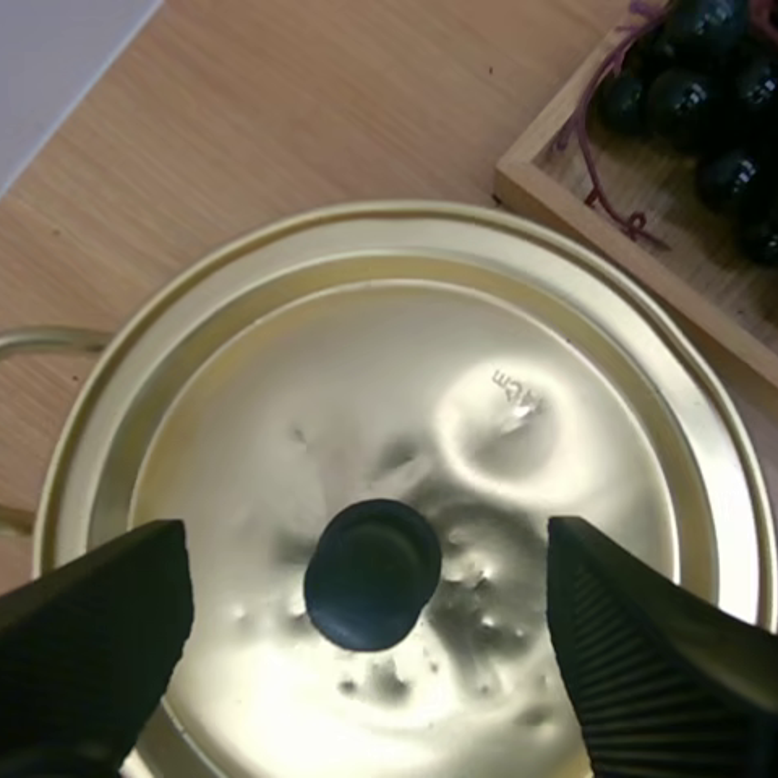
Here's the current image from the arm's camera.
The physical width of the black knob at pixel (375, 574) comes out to 2.5 cm.
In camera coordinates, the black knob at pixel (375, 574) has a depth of 11.9 cm.
